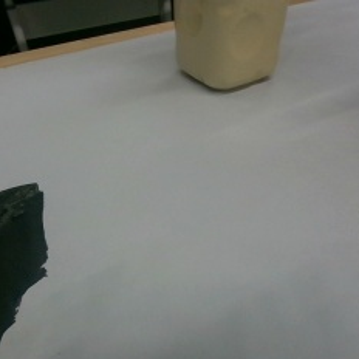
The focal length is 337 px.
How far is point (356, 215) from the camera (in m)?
0.202
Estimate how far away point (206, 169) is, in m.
0.236
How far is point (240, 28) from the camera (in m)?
0.277
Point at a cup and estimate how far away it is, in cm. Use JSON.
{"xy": [229, 39], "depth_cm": 28.1}
